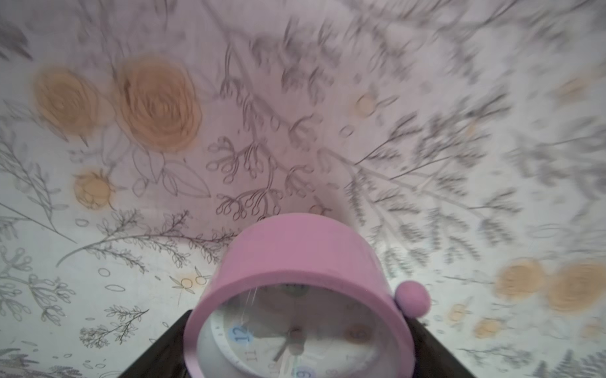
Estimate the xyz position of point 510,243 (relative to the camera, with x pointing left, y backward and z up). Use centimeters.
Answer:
(-12.3, -13.3, -3.1)

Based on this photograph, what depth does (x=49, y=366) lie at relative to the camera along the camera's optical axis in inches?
5.86

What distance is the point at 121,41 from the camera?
9.5 cm

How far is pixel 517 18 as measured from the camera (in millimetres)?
99

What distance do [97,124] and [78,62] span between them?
0.082ft

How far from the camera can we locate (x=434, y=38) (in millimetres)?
100

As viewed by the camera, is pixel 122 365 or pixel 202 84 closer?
pixel 202 84

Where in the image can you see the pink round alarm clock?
(298, 278)

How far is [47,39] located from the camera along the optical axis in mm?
94

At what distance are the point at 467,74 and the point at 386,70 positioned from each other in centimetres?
3.8

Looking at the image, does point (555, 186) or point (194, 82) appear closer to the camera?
point (194, 82)

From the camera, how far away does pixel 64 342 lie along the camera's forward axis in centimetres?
14.3

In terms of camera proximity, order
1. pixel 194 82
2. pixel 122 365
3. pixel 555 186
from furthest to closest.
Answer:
pixel 122 365 → pixel 555 186 → pixel 194 82

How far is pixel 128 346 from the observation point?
5.76 inches

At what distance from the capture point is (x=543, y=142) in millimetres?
116

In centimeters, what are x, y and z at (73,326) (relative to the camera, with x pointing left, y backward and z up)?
(15.1, -14.0, -8.5)

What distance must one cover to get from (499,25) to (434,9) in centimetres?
3.0

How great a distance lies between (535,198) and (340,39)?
13.3 cm
